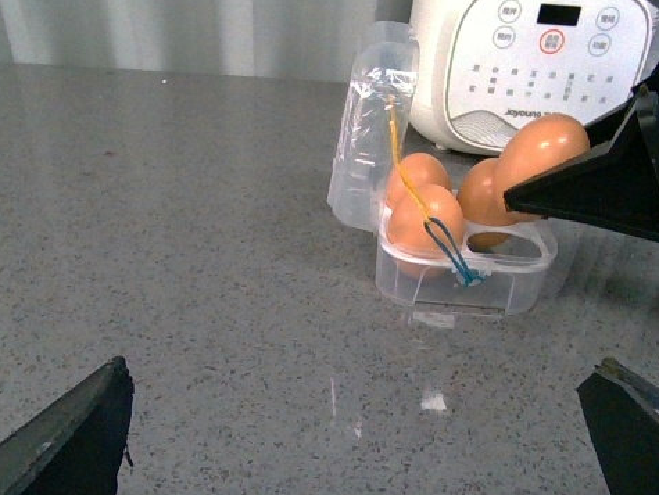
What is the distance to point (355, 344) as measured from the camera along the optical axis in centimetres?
28.7

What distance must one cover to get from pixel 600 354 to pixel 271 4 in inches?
23.02

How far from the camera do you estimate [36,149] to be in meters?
0.49

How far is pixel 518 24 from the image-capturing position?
0.44 meters

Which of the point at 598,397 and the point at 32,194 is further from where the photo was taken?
the point at 32,194

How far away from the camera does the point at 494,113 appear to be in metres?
0.47

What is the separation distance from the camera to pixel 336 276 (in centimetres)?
34.2

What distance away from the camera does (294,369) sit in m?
0.27

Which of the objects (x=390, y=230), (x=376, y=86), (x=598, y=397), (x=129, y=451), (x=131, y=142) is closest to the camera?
(x=598, y=397)

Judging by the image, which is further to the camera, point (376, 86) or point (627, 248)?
point (627, 248)

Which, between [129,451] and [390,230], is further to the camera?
[390,230]

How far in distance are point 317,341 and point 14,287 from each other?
0.18 meters

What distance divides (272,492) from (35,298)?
183 mm

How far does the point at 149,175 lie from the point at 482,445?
33.9cm

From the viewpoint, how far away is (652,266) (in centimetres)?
38.4

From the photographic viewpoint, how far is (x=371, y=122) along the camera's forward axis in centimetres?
27.0

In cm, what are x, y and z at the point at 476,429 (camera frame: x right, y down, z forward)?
(6.5, 8.0, 24.4)

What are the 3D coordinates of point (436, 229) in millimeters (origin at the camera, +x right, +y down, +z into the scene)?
(57, -9, 298)

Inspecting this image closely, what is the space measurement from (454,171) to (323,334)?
0.860 ft

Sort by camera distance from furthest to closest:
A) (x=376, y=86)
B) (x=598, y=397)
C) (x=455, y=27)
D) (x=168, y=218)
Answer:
(x=455, y=27), (x=168, y=218), (x=376, y=86), (x=598, y=397)

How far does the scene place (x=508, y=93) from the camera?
46.7cm

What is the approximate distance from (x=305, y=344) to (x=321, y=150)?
0.926 ft

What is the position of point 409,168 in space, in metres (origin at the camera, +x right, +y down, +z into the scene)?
(0.048, -0.047, 0.336)
